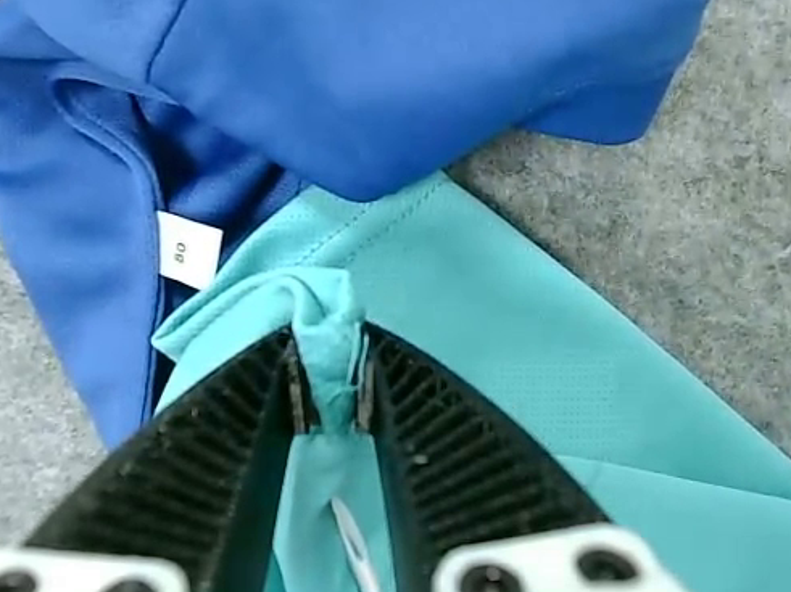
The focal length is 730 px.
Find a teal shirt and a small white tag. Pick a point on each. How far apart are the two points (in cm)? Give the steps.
Teal shirt: pixel (421, 261), depth ≈ 16.1 cm
Small white tag: pixel (187, 243), depth ≈ 15.4 cm
Gap in the image plane ≈ 5.0 cm
Depth gap = 16.1 - 15.4 = 0.7 cm
Distance = √(gap in the image plane² + depth gap²) = √(5.0² + 0.7²) = 5.0 cm
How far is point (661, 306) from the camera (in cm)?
18.1
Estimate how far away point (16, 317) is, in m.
0.17
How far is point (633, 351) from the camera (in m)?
0.16
